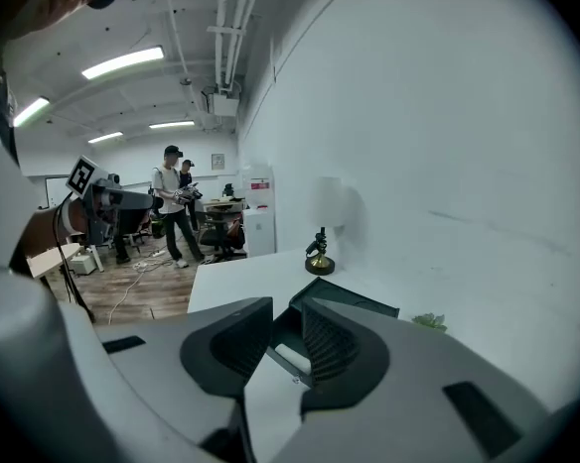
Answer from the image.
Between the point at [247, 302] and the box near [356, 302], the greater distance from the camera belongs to the box near [356, 302].
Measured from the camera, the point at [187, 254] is 2420 millimeters away.
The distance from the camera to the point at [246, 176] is 1356 millimeters.
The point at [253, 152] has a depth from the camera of 2183 millimeters.
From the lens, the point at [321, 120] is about 628 millimeters away.
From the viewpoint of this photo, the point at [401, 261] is 389 millimeters away.
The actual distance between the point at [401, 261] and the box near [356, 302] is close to 189 millimeters.
